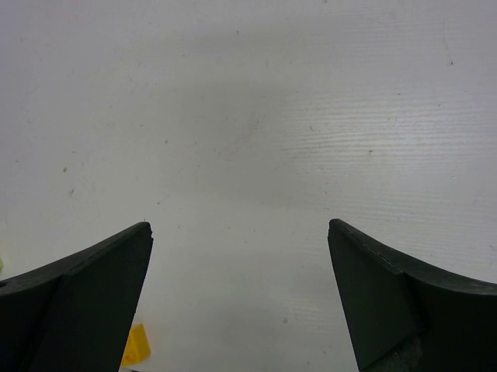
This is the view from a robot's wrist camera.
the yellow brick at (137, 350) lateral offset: Left by 10.4 centimetres
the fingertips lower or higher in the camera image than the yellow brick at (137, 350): Higher
